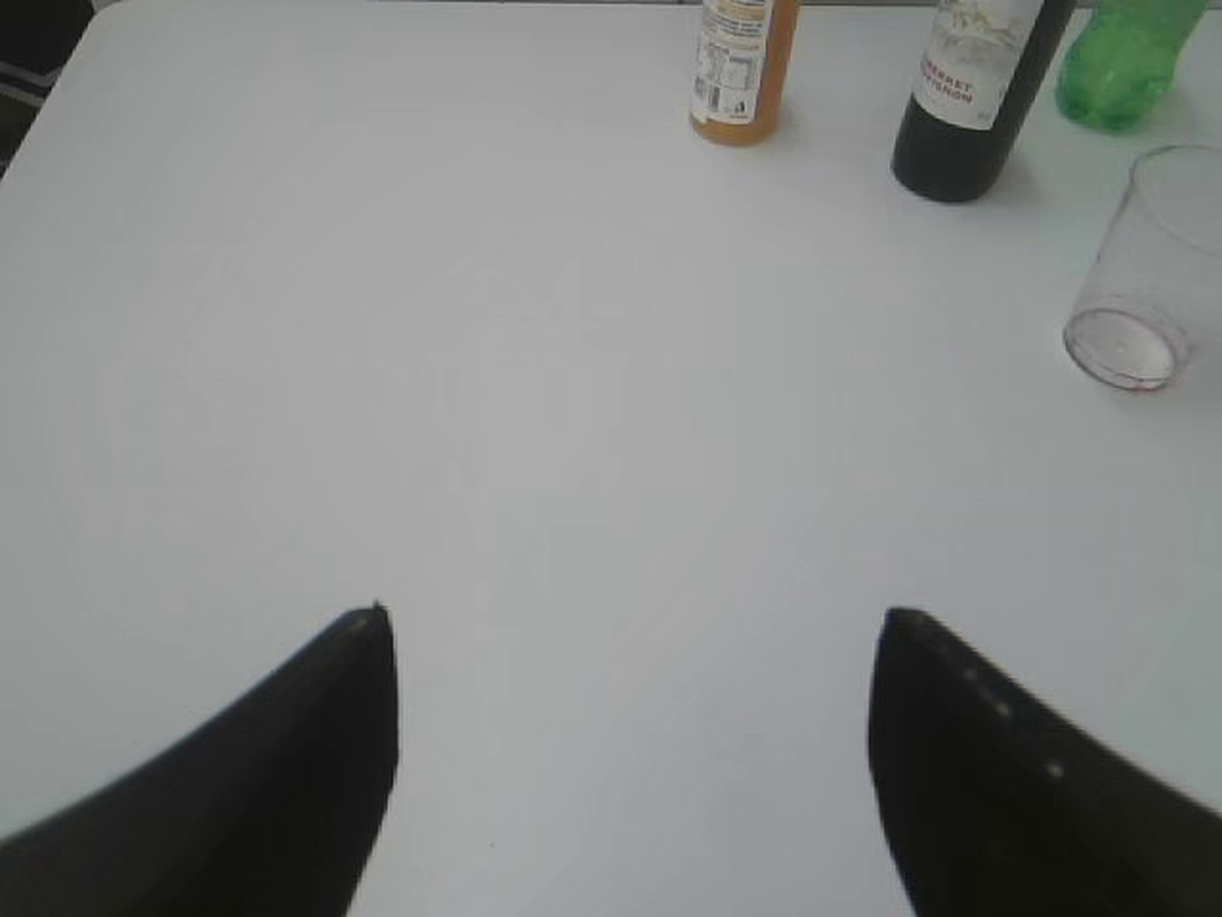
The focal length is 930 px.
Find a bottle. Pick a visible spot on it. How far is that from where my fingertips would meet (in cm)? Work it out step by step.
Where the fingertips would meet: at (633, 684), depth: about 12.0 cm
Bottle: at (990, 48), depth: about 44.4 cm
Forward = object depth - fingertip depth = 44.4 - 12.0 = 32.4 cm
Right of the fingertips: about 17.3 cm
Down from the fingertips: about -21.2 cm
Total distance = sqrt(forward^2 + right^2 + down^2) = sqrt(32.4^2 + 17.3^2 + (-21.2)^2) = 42.4 cm
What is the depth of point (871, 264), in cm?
49.1
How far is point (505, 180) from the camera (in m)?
0.52
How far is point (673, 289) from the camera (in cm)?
47.4
